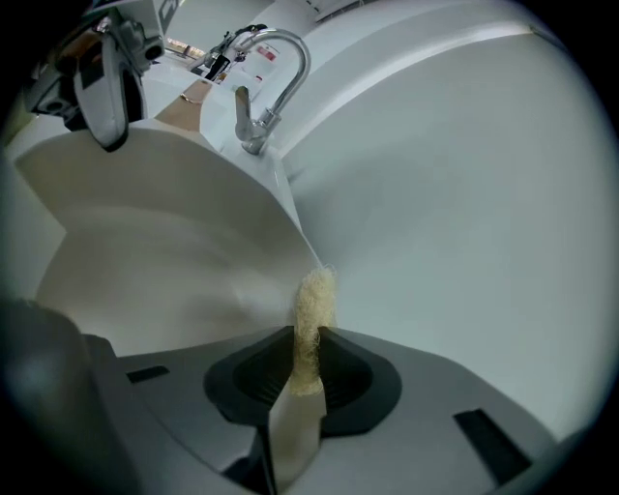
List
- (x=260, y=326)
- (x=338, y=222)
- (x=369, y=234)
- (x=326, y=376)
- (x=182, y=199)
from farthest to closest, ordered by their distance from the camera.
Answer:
(x=338, y=222) > (x=369, y=234) > (x=260, y=326) > (x=182, y=199) > (x=326, y=376)

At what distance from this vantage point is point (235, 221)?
152 mm

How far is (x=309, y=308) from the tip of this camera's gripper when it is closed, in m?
0.01

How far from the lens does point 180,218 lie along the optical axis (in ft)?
0.40

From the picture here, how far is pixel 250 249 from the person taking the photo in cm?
16.4

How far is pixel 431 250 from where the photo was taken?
0.20 metres

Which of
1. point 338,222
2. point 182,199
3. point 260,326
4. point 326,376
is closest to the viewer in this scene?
point 326,376

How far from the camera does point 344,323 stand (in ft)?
0.94

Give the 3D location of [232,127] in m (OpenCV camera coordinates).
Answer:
(-0.205, -0.340, 0.305)

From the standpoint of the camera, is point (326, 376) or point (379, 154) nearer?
point (326, 376)

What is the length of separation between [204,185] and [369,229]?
28.4 centimetres

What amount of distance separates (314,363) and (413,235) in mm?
254

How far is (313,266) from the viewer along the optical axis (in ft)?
0.53

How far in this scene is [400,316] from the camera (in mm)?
220

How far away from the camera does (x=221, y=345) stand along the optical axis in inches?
2.50

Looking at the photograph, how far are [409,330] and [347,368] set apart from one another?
220 millimetres

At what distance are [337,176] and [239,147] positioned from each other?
25.6 cm

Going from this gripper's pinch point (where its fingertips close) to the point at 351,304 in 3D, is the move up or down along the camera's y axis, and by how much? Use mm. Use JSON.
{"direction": "down", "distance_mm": 56}

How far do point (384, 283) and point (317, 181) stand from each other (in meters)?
0.33

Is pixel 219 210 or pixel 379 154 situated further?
pixel 379 154

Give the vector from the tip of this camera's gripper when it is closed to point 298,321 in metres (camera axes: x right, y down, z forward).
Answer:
(0.000, 0.001, 0.000)

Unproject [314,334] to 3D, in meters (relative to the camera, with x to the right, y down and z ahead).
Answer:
(0.005, 0.061, 0.099)

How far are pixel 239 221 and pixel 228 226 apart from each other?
13 millimetres

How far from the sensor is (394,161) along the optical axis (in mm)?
265

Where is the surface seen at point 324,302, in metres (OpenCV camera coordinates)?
(0.013, 0.039, 0.108)

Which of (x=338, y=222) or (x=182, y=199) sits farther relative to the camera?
(x=338, y=222)

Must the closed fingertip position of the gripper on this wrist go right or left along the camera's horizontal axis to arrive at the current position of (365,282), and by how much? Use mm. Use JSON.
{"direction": "right", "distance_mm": 121}
